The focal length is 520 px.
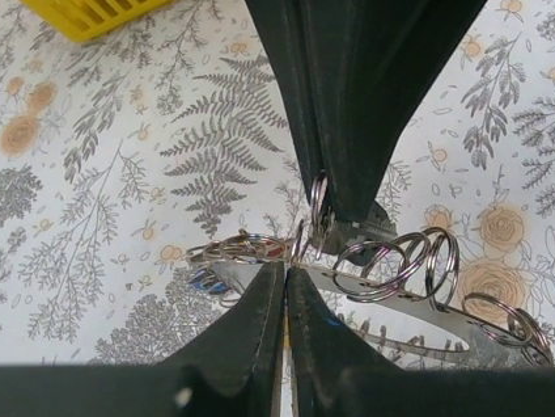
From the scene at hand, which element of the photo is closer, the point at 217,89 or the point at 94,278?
the point at 94,278

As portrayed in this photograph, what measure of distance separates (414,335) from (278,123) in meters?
0.185

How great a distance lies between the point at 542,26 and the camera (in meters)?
0.365

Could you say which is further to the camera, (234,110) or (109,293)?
(234,110)

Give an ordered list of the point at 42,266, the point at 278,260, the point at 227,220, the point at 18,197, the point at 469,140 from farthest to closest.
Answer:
1. the point at 18,197
2. the point at 42,266
3. the point at 227,220
4. the point at 469,140
5. the point at 278,260

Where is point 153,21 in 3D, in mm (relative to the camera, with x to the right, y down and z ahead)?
(-113, -170, 471)

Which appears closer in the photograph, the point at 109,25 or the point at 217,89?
the point at 217,89

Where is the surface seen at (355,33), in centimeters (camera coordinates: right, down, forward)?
(1.7, -3.9, 11.4)

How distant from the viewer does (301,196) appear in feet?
1.204

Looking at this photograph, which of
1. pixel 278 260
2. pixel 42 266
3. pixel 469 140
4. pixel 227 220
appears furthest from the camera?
pixel 42 266

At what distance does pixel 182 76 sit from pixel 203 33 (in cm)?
4.5

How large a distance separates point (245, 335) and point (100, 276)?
0.324 meters

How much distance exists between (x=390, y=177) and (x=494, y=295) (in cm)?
10.2

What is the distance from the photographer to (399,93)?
0.143m

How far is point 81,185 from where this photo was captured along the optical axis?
42.4 cm

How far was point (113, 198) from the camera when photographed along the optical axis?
0.411 meters

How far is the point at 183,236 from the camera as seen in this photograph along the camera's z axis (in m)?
0.381

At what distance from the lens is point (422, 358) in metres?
0.300

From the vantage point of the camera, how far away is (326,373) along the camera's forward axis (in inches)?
2.86

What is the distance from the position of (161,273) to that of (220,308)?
2.15 inches

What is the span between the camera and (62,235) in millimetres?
411

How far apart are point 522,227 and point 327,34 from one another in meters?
0.252

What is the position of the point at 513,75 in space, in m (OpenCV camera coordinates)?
(0.167, -0.094, 0.357)
